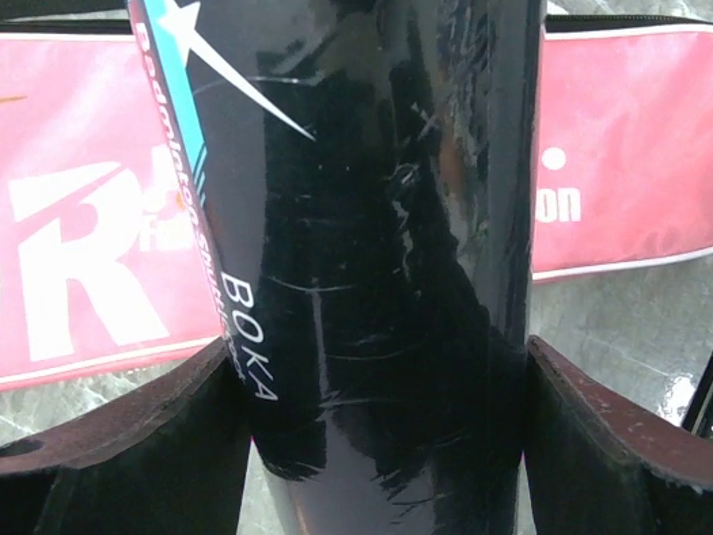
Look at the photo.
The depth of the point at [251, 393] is 0.111 m.
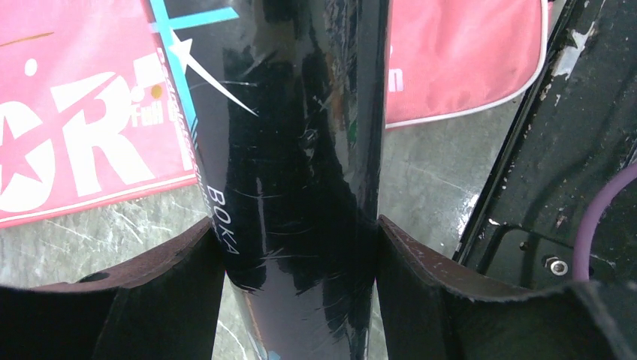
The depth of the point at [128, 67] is 0.274 m.
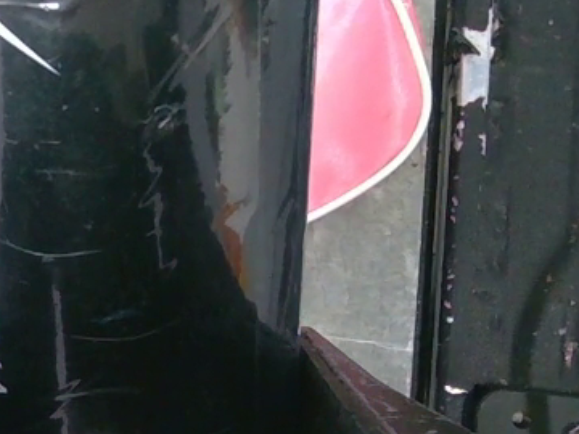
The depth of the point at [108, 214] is 0.084 m.
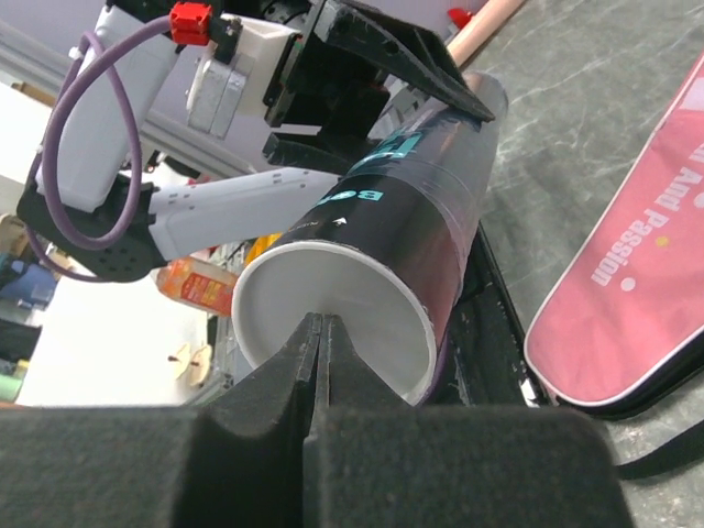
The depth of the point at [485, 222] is 0.517 m.
